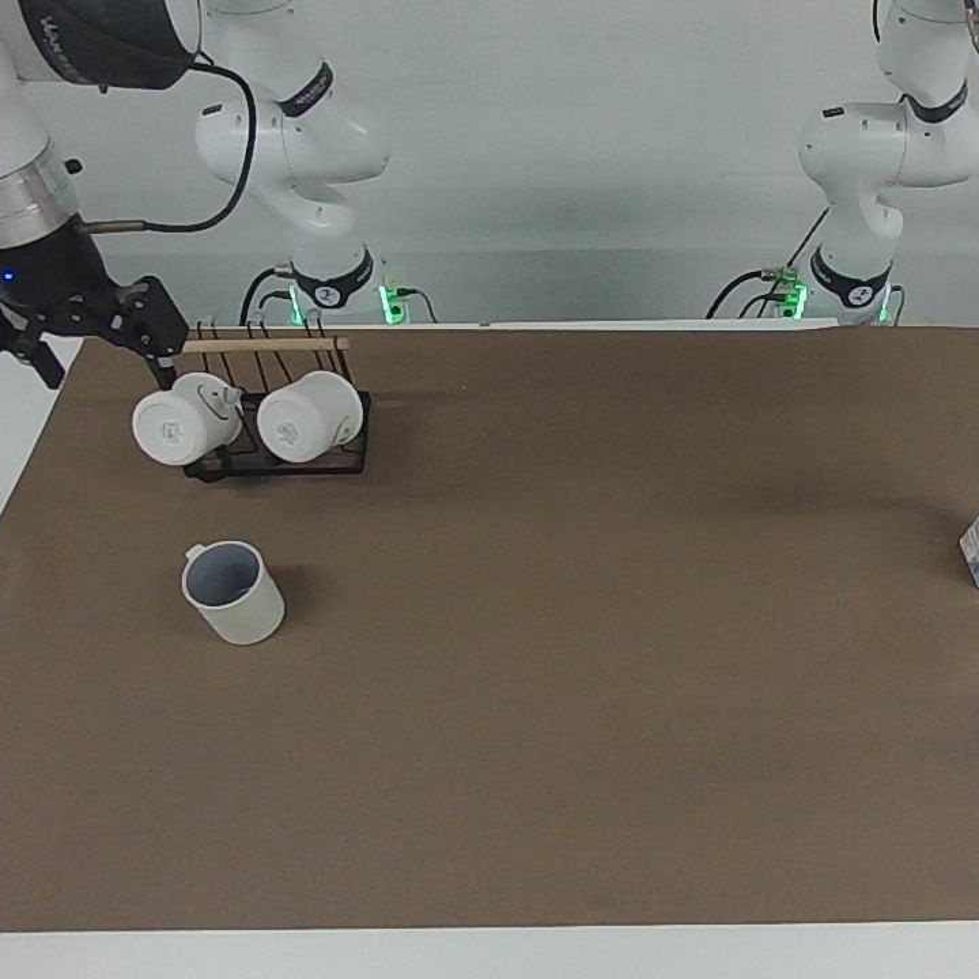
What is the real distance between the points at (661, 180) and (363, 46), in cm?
62.9
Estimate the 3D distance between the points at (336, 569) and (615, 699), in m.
0.370
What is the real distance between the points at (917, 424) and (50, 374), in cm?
99.7
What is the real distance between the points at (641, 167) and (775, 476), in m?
0.923
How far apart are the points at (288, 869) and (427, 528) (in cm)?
40.5
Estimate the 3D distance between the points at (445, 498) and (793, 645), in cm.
46.4
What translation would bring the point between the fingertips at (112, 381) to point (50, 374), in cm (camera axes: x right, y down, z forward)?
-4.2, -0.4, -1.5
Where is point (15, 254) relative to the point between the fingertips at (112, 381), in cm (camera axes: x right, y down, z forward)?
2.2, -6.5, -14.7
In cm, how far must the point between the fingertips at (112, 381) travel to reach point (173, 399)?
25.1
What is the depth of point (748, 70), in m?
1.566
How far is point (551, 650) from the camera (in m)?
0.945
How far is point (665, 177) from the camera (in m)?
1.756
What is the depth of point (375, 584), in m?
0.991
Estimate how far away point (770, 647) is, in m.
0.950
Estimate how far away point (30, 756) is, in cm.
86.1
